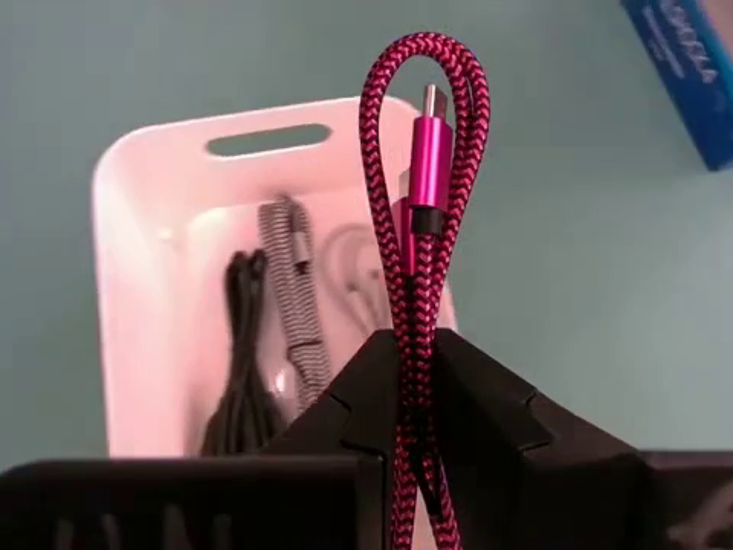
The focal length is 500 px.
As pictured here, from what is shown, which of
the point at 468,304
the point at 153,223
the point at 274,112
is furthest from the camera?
the point at 468,304

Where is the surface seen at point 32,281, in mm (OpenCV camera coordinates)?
(-179, 4, 269)

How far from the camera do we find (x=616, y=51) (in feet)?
1.023

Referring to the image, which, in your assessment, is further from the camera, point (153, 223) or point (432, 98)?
point (153, 223)

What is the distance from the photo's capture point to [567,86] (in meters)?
0.305

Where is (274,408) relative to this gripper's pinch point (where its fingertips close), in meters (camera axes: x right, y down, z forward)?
(-0.058, 0.048, 0.140)

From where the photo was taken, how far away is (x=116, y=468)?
0.114 feet

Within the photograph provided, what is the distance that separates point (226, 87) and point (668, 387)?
302 millimetres

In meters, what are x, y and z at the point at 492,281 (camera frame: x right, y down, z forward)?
(0.070, 0.004, 0.275)

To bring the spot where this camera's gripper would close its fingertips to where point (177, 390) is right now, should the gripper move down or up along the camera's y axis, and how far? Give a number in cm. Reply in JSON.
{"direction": "down", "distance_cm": 3.9}

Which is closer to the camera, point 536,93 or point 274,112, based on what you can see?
point 274,112

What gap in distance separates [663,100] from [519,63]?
93mm

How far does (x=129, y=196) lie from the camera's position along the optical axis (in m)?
0.217

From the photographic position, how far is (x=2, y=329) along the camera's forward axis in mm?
262

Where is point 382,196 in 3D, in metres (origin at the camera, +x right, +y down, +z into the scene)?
(0.003, -0.015, 0.098)

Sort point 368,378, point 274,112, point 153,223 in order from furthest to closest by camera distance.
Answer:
point 153,223
point 274,112
point 368,378

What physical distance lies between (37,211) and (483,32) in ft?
0.934

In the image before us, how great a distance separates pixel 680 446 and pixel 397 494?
23.8cm

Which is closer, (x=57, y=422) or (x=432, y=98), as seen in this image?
(x=432, y=98)

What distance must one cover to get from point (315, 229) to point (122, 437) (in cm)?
13.9

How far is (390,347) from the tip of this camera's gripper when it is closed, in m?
0.018

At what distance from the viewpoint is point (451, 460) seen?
8.9cm

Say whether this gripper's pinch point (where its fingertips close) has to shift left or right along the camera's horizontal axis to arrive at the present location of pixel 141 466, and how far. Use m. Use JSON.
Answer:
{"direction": "left", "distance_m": 0.028}

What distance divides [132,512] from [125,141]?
19.9 cm

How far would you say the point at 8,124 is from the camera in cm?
28.9

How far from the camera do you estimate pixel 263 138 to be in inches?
11.47

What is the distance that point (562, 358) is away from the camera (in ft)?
0.874
